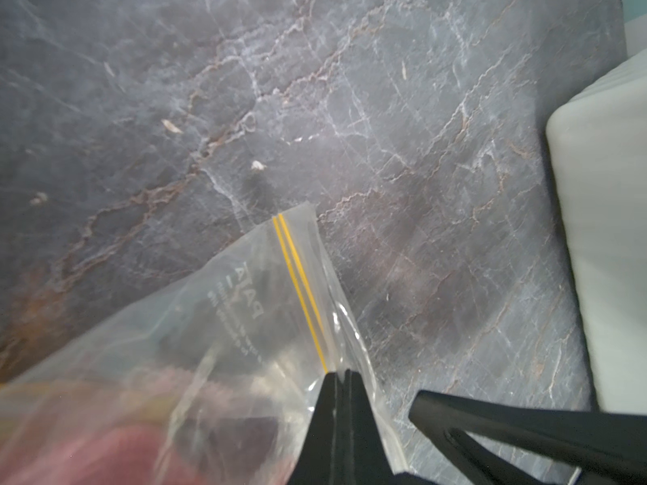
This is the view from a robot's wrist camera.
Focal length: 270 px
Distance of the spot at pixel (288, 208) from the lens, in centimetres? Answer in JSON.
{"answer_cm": 11.2}

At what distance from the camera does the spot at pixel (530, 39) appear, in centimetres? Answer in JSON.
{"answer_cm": 16.7}

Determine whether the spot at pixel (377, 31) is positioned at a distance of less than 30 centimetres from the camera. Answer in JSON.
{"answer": true}

